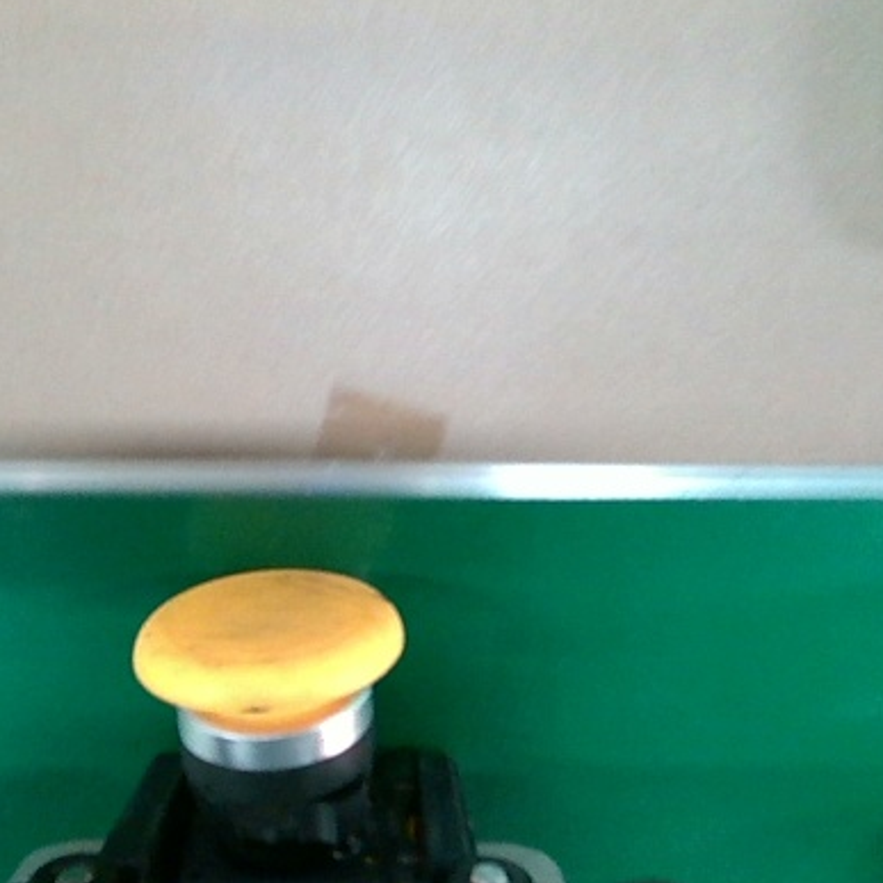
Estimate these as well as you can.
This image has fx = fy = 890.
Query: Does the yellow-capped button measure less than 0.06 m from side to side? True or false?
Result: true
